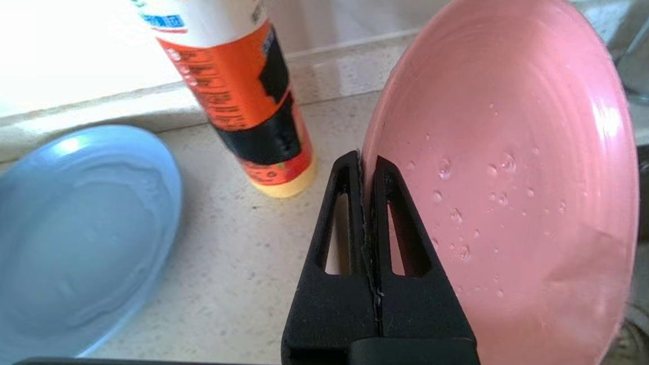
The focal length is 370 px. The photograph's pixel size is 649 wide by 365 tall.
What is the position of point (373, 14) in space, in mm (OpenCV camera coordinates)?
(36, -124, 271)

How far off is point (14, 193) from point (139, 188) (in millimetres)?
111

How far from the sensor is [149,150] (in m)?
0.305

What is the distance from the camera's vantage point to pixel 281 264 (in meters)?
0.252

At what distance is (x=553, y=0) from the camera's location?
164mm

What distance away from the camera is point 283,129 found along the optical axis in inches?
8.72

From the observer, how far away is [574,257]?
0.663 ft

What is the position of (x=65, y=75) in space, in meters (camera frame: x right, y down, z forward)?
(-0.205, -0.085, 0.289)

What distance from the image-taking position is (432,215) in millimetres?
169

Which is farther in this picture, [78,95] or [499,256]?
[78,95]

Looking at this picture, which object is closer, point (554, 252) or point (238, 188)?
point (554, 252)

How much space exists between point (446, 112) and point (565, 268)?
11.6cm

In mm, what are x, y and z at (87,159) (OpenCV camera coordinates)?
(-207, -20, 320)

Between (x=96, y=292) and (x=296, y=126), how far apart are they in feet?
0.617

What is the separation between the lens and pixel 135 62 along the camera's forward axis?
284mm

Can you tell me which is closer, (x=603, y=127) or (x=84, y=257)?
(x=603, y=127)

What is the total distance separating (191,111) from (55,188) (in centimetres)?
13.3

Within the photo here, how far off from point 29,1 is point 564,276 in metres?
0.368

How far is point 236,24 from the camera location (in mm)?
161

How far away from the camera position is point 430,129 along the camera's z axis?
0.164 meters

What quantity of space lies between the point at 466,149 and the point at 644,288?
1.205 feet
